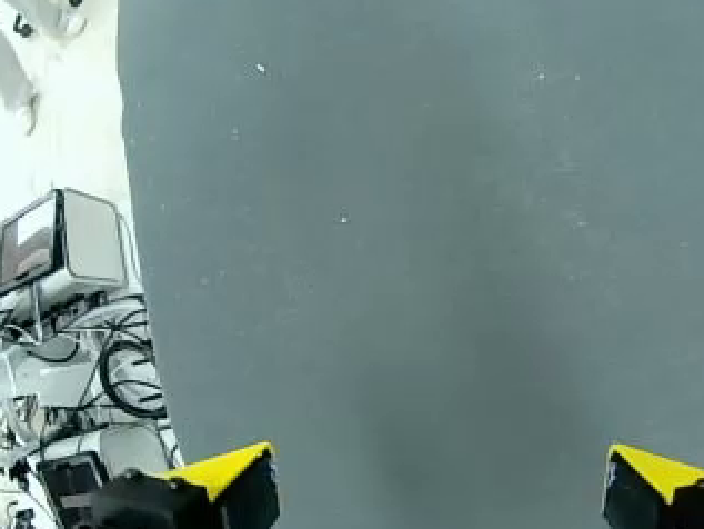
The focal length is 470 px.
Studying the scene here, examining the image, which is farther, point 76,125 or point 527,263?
point 76,125

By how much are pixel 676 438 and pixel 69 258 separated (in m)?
1.084

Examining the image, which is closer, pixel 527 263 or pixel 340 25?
pixel 527 263

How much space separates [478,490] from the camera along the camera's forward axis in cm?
25.4

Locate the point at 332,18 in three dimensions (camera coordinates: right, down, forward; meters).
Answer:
(-0.021, -0.180, 0.311)

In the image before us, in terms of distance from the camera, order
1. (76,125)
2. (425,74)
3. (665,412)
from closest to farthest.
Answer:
(665,412) < (425,74) < (76,125)

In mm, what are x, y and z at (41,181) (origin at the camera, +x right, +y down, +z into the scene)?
(-1181, -307, 1447)

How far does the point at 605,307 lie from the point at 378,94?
19.9 cm

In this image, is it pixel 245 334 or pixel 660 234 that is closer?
pixel 660 234

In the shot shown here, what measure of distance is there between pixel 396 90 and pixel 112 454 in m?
0.941

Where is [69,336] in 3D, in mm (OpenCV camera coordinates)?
(-743, 177, 1046)

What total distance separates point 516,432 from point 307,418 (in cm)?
12.9

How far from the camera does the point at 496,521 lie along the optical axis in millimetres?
249

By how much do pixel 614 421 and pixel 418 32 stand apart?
0.287 m

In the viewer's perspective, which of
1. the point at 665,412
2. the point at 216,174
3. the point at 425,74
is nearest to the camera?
the point at 665,412

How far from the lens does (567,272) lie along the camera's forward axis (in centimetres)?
25.6

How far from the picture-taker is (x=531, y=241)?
0.862 feet

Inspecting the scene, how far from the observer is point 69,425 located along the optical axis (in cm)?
102.2

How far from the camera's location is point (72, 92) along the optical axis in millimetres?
1472

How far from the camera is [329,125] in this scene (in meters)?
0.301

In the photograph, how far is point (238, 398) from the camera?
0.297 m

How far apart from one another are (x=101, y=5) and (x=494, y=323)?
2.024 meters

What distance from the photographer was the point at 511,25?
279 millimetres
